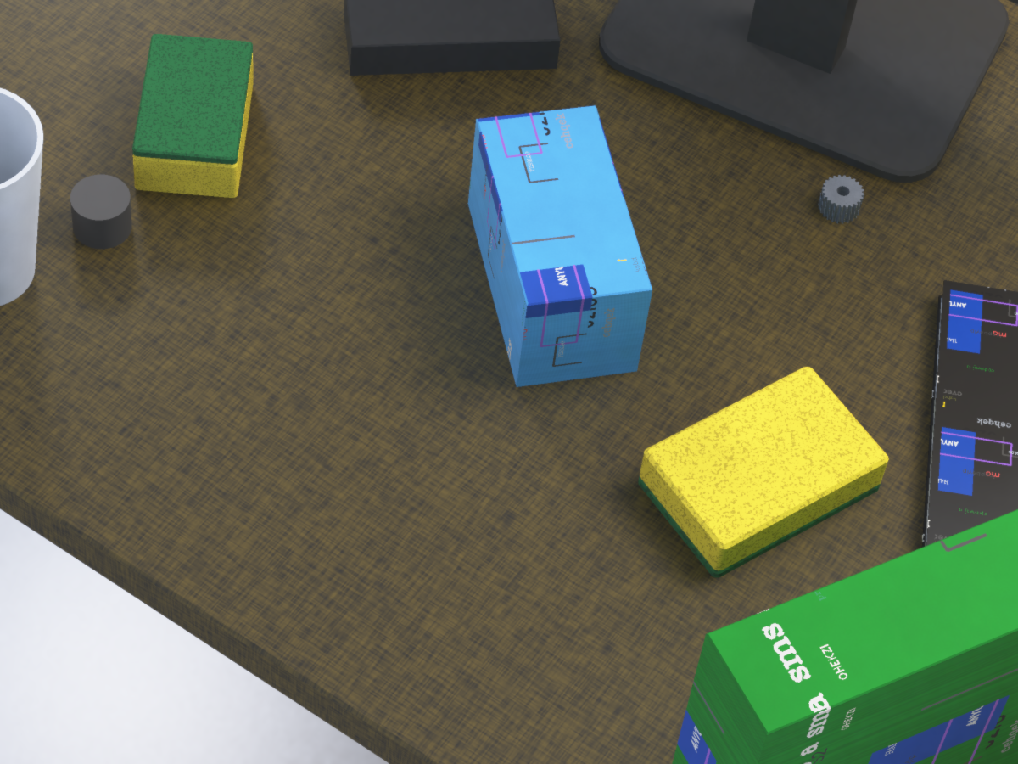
The z-distance from the camera to the gear at (841, 199) is 1.56 meters.
Judging by eye, the sponge at (193, 115) is 1.53 meters from the camera.
Going straight from the point at (877, 178) to the gear at (841, 199) covers 0.04 meters.
The box at (558, 246) is at a depth of 1.45 meters.
